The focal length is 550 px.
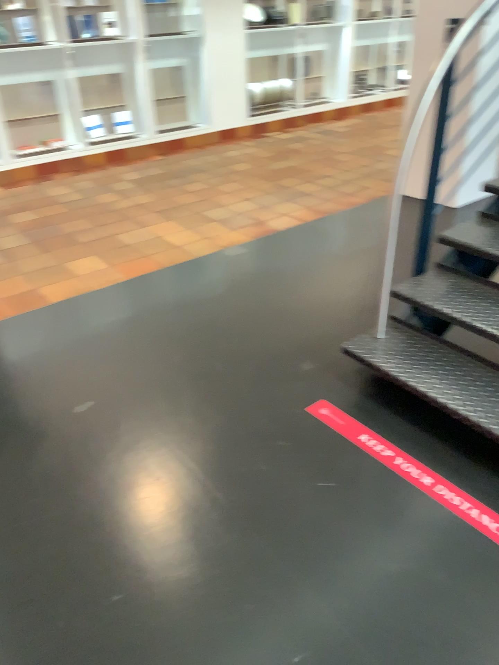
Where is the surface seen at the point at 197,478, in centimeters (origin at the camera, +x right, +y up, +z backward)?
(-18, -54, -196)

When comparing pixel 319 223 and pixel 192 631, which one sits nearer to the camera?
pixel 192 631

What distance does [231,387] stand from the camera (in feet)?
7.94

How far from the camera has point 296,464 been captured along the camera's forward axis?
2.00m

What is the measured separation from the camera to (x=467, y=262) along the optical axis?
2.41 m

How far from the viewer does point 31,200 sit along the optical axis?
4.93 m

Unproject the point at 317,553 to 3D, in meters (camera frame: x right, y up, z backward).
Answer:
(0.21, -0.69, -1.67)

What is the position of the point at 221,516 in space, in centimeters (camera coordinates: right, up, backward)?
(-9, -63, -180)

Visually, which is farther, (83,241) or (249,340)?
(83,241)

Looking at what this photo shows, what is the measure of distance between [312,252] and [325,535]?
7.52 feet

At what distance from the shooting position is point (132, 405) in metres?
2.33

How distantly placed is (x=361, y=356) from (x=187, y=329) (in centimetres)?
98

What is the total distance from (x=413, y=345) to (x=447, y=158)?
244 cm

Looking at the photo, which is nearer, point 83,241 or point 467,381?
point 467,381

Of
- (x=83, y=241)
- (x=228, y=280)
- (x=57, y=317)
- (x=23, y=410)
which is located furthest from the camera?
(x=83, y=241)

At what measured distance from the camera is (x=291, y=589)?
157 centimetres

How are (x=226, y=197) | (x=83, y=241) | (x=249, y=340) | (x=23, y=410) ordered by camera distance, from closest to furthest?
(x=23, y=410), (x=249, y=340), (x=83, y=241), (x=226, y=197)

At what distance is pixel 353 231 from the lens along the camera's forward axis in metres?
4.01

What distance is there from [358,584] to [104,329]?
184 centimetres

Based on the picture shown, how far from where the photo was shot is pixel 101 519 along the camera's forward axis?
1.80 metres

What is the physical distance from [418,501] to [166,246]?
2587 millimetres

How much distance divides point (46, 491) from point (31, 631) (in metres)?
0.51

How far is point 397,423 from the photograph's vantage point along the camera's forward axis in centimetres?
217
